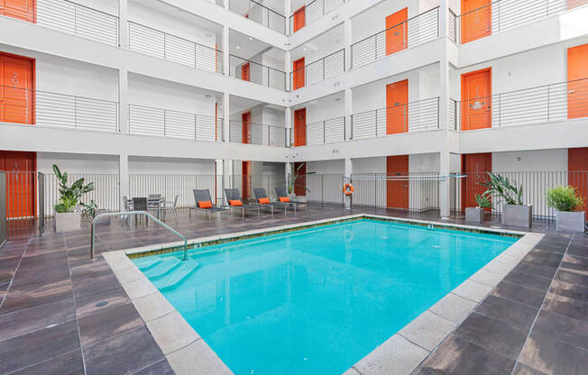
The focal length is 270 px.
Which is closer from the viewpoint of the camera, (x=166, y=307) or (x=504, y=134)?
(x=166, y=307)

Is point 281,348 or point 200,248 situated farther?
point 200,248

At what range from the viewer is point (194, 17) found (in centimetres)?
1134

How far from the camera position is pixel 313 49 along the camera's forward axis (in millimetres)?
13586

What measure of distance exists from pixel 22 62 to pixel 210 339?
11.3 m

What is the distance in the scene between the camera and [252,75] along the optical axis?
15.0 m

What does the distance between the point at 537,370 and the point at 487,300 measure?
116 centimetres

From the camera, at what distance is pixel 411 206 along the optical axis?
1084 cm

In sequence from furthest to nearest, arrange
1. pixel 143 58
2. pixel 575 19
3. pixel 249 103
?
pixel 249 103
pixel 143 58
pixel 575 19

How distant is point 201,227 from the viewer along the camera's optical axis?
726 cm

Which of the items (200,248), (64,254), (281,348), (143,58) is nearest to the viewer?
(281,348)

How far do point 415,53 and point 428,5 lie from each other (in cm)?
302

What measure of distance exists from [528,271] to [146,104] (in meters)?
12.5

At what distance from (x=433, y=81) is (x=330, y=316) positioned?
10663 millimetres

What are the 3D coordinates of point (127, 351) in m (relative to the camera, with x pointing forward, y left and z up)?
(2.09, 1.27, -1.25)

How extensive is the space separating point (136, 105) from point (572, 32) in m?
13.8

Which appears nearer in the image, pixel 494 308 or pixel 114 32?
pixel 494 308

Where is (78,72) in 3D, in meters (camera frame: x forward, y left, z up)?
(9.64, 7.58, 4.03)

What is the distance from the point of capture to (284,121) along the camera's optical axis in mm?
15484

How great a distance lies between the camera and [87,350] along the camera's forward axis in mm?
2098

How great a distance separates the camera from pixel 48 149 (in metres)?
7.84

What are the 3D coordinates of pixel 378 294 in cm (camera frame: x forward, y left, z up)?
(371, -114, -144)

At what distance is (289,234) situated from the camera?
7.14 m
